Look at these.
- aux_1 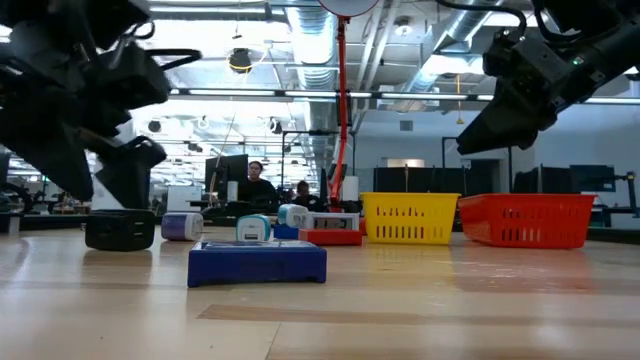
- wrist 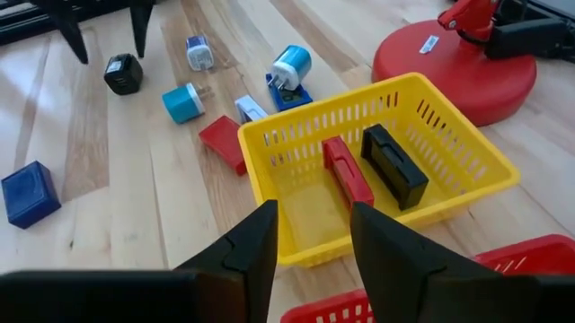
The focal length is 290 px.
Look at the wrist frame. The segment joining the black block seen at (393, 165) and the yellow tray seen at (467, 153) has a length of 4.9 centimeters.
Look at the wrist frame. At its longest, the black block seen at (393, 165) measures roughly 6.7 centimeters.
